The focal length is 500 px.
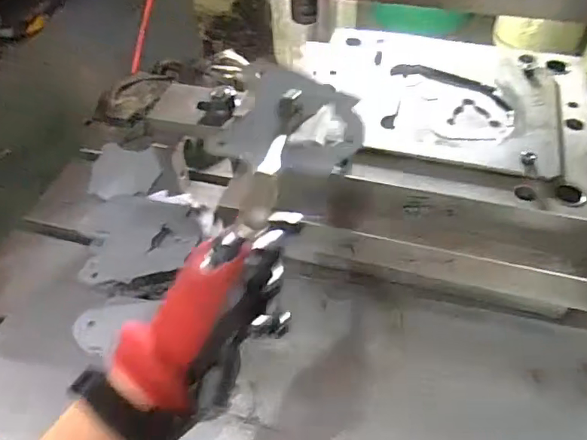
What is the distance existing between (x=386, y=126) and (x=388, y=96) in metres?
0.056

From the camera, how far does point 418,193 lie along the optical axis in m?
0.511

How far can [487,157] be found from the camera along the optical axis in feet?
1.672

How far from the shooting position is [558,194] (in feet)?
1.577

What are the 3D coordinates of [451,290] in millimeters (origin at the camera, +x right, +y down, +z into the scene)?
(196, 87, 617)

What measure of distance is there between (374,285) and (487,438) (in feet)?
0.685

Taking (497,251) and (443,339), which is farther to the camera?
(443,339)

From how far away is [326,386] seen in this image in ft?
1.892

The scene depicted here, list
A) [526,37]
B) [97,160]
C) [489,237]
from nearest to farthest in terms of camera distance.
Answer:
[489,237] < [97,160] < [526,37]

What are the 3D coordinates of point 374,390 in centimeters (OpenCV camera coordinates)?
(9.4, 19.6, 57.2)

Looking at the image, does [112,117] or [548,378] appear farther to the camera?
[112,117]

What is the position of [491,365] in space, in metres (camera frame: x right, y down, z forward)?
(0.232, 0.170, 0.581)

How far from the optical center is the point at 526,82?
1.929ft

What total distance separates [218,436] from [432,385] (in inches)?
9.81

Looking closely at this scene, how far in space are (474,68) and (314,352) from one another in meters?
0.403

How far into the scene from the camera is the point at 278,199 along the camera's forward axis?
1.731 feet

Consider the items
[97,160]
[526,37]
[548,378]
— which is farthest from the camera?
[526,37]

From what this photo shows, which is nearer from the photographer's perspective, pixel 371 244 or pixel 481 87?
pixel 371 244

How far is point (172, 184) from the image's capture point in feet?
2.481

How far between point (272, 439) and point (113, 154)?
53.4cm

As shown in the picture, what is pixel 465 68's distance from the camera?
0.624 m

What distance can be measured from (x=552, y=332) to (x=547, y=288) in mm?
125

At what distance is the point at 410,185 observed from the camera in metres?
0.513
